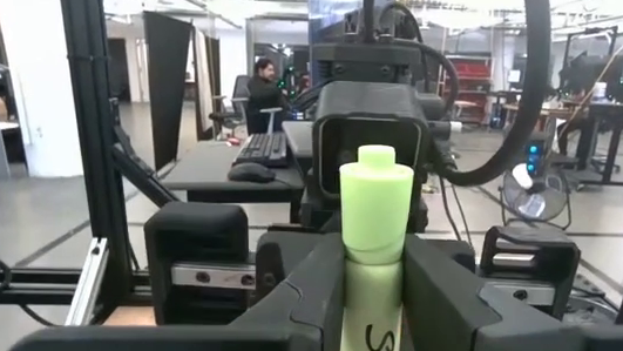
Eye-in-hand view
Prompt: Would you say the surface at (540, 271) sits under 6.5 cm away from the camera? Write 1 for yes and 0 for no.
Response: 0

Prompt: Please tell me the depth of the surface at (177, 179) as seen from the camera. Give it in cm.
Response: roughly 96.8 cm

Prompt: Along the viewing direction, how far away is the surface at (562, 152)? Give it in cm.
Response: roughly 430.8 cm

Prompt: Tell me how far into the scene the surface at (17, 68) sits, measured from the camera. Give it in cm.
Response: roughly 352.1 cm

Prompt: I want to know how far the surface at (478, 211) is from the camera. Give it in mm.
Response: roughly 3228 mm

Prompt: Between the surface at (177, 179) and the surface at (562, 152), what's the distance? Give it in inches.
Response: roughly 185.6 in

